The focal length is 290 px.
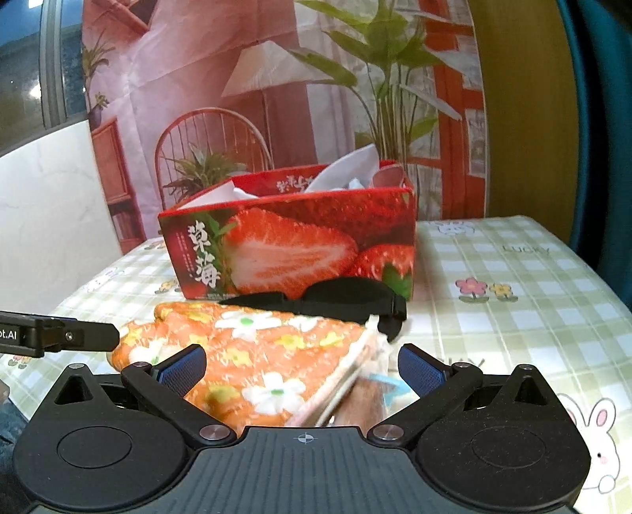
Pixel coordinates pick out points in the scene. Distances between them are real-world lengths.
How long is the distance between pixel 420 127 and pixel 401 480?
66.0 cm

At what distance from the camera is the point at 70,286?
3.308 ft

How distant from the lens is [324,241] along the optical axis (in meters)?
0.312

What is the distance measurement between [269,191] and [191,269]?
0.234 metres

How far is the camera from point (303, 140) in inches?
25.40

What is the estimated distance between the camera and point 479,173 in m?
0.540

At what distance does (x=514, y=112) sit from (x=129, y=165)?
44.82 inches

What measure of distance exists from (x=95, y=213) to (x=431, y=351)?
4.355 feet

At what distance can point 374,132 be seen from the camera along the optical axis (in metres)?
0.581

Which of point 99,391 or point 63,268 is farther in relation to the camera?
point 63,268

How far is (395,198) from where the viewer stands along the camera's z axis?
0.270 meters

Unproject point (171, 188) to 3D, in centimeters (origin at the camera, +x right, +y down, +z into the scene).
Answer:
(-40.7, -27.9, 84.0)

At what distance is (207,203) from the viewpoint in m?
0.453

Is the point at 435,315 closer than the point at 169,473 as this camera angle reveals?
No

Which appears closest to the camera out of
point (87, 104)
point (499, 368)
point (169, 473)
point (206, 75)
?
point (169, 473)

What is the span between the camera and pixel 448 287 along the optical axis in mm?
336

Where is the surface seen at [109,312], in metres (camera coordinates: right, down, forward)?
(-0.317, 0.058, 0.413)

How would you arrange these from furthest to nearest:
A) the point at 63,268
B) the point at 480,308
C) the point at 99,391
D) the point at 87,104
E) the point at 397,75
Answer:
the point at 63,268 → the point at 87,104 → the point at 397,75 → the point at 480,308 → the point at 99,391

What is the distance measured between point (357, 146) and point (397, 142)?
92 millimetres

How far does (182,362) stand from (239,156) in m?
0.716

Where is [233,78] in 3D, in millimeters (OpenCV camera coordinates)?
(-170, -504, 611)

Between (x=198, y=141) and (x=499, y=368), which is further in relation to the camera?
(x=198, y=141)

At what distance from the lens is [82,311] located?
0.427 m
